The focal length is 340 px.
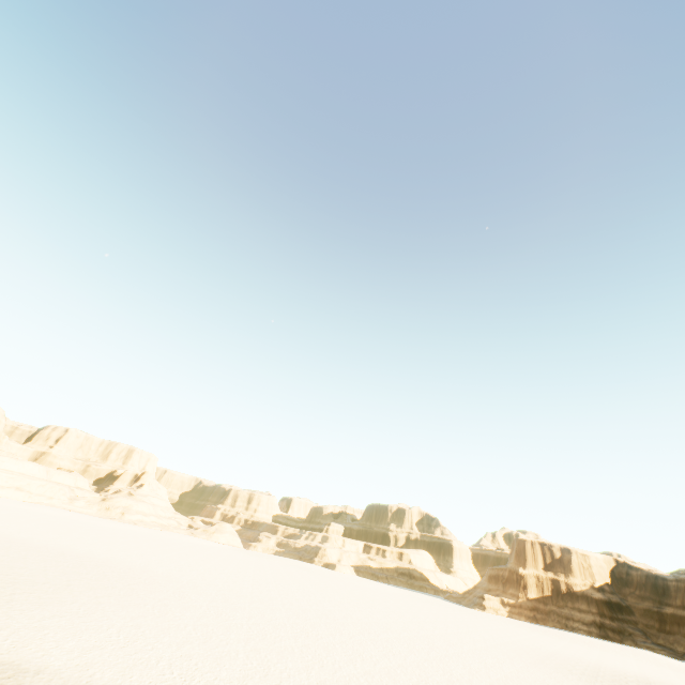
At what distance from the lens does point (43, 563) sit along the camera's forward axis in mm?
22422

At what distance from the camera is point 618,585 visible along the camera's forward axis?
225 feet

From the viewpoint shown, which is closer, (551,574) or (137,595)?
(137,595)

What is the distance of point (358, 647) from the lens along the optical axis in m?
19.9

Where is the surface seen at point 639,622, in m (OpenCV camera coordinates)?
(54.39, 51.25, 62.72)

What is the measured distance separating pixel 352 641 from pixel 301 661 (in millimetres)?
7504

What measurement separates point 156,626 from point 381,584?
7332cm

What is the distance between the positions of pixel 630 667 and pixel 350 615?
1417 inches

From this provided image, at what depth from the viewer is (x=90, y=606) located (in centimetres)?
1598

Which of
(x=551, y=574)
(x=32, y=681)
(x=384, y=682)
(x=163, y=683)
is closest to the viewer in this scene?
(x=32, y=681)

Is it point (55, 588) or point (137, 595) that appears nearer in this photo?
point (55, 588)

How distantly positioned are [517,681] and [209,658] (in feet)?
63.1

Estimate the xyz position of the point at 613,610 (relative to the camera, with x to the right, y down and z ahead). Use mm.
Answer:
(50155, 49562, 63312)

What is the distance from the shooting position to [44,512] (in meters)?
62.5

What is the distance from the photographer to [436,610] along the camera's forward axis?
51.8 m

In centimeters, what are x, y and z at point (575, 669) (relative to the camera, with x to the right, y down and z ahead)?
(1987, 2791, 2923)

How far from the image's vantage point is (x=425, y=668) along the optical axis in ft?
61.4

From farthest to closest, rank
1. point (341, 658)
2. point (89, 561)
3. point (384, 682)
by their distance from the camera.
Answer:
point (89, 561)
point (341, 658)
point (384, 682)

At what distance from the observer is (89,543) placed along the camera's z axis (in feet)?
121

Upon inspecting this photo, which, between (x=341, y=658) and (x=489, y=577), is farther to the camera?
(x=489, y=577)

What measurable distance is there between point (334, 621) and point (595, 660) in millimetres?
33611

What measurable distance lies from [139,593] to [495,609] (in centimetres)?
7231

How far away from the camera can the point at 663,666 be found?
4612cm
